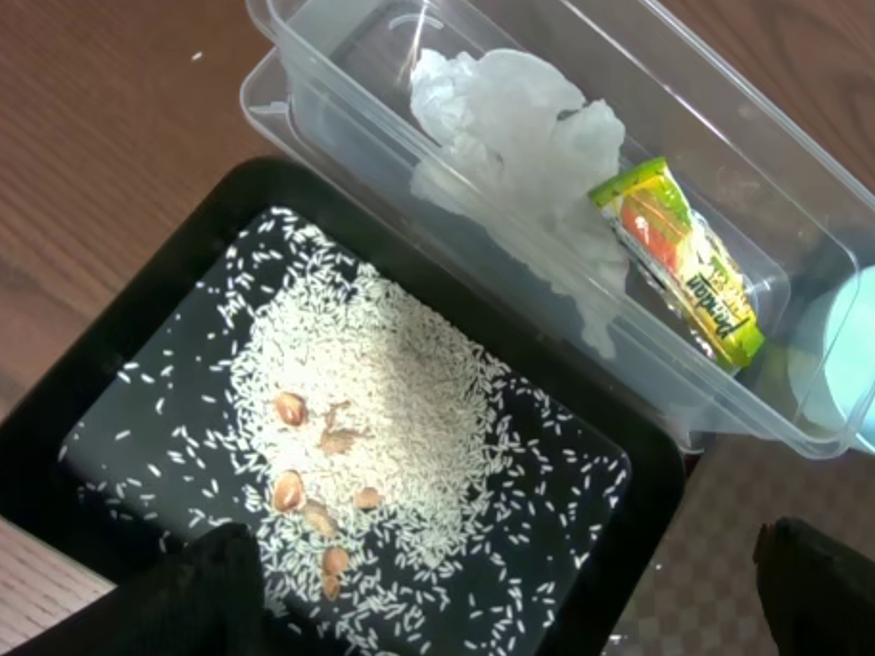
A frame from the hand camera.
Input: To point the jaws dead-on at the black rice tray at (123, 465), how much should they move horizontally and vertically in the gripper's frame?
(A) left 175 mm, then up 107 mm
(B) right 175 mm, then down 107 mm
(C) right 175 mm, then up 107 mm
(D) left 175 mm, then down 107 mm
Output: D
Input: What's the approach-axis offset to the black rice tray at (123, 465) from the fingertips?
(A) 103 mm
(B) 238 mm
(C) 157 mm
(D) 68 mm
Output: C
